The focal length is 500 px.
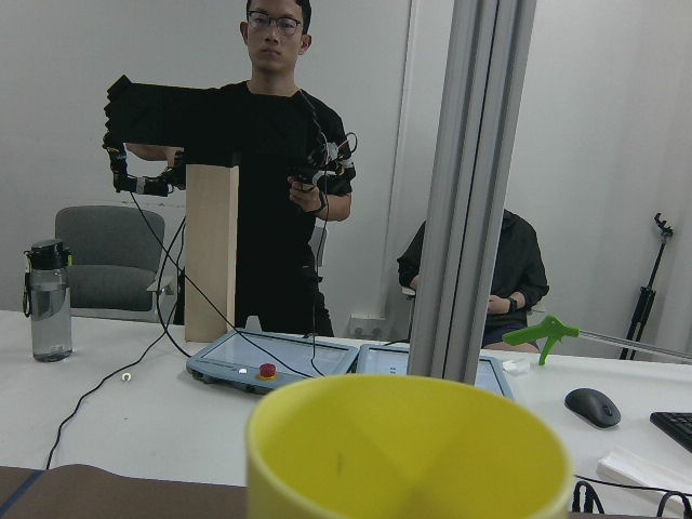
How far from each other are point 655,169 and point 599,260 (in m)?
0.487

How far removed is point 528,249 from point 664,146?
0.940 meters

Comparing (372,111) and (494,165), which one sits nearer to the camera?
(494,165)

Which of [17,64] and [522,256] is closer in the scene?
[522,256]

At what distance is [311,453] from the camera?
0.150 m

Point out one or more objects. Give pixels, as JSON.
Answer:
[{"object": "person", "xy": [283, 163]}]

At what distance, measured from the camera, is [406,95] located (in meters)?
2.259

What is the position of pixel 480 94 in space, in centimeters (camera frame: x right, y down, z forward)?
(10.9, -13.7, 40.9)

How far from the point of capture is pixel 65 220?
2.051m

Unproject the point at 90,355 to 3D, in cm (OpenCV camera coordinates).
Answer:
(-52.8, 19.1, 103.6)

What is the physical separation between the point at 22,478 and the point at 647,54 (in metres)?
2.673

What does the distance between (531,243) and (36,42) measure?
7.369ft

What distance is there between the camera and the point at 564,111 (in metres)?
2.299

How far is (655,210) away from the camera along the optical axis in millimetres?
2387

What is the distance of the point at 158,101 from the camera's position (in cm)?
102.3

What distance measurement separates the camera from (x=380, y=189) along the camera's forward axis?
7.729 feet

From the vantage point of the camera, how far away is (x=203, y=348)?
3.397 ft

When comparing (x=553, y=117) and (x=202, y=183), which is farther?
(x=553, y=117)
